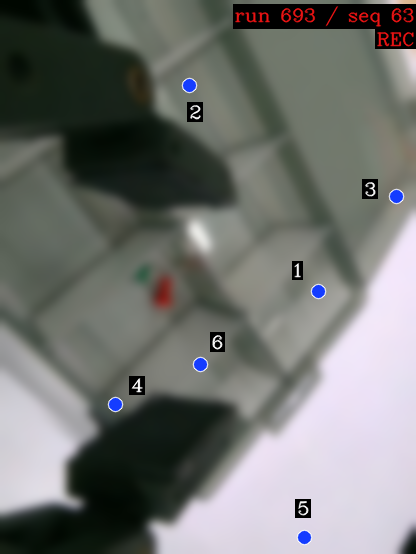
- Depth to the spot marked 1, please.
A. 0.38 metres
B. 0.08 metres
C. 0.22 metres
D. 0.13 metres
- C.
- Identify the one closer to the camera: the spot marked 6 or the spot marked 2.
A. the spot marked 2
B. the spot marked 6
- B.
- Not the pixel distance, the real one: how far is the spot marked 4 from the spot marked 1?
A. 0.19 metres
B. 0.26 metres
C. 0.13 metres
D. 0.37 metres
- C.
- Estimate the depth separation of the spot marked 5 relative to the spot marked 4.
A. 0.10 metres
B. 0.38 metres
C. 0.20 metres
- A.
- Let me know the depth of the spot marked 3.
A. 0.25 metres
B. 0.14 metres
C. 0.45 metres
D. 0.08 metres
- A.
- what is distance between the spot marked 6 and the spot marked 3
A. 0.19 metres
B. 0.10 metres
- A.
